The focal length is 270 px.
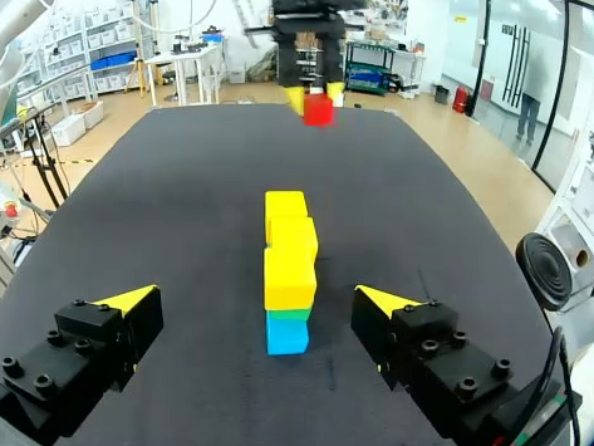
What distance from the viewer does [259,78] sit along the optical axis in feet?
11.793

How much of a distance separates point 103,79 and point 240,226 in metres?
4.997

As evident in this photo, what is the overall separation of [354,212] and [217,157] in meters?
0.240

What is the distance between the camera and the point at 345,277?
0.868ft

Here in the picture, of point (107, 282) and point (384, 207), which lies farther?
point (384, 207)

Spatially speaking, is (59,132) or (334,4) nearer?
(334,4)

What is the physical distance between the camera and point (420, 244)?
305 mm

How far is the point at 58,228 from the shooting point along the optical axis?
260 mm

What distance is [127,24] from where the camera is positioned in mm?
2630

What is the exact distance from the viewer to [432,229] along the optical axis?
326 millimetres

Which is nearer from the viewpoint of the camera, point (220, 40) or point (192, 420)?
point (192, 420)

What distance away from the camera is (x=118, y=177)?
358mm

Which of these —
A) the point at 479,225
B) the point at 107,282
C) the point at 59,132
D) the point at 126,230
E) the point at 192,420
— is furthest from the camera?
the point at 59,132

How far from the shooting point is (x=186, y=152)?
1.391ft

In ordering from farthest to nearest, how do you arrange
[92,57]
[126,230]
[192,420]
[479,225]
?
[92,57] → [479,225] → [126,230] → [192,420]

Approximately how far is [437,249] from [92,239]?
43.0cm

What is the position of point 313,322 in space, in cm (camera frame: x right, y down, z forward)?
(1.6, 8.8, 22.5)

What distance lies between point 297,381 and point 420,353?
15.5 cm

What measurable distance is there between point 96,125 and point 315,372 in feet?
11.558

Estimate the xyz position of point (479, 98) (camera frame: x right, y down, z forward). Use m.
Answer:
(3.039, -1.878, 3.209)

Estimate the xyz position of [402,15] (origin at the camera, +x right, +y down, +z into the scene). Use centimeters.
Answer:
(191.1, -335.7, 317.4)

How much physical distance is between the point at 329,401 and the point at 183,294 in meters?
0.162

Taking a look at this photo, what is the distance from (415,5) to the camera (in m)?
3.016
